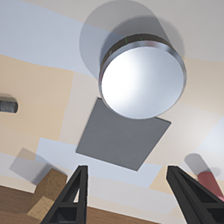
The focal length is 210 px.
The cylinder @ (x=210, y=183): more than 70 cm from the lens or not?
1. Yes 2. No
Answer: 2
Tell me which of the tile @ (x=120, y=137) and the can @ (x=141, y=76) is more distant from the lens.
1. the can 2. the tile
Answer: 2
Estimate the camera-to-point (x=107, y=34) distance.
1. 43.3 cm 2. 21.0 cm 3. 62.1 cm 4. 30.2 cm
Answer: 2
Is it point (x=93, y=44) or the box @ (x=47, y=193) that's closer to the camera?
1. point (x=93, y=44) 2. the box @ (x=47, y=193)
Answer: 1
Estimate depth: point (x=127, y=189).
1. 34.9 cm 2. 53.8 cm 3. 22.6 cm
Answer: 1
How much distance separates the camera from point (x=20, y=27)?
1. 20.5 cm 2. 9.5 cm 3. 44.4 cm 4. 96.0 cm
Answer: 1
